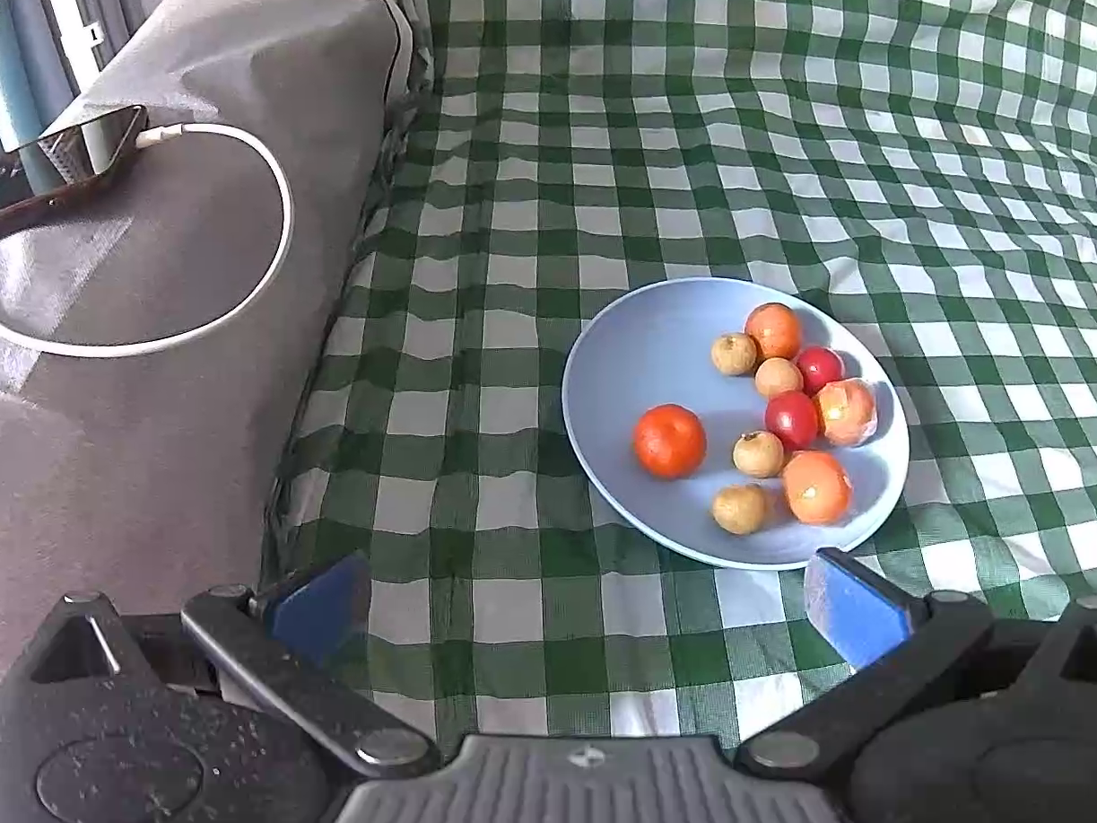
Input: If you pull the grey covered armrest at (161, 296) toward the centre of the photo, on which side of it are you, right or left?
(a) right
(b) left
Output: a
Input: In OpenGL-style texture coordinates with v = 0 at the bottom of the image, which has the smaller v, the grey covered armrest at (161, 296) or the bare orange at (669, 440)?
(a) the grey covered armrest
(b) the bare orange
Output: b
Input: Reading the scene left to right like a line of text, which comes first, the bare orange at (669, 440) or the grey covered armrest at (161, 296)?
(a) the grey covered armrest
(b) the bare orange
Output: a
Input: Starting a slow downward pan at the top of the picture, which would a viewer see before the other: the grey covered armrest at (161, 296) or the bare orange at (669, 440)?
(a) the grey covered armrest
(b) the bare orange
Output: a
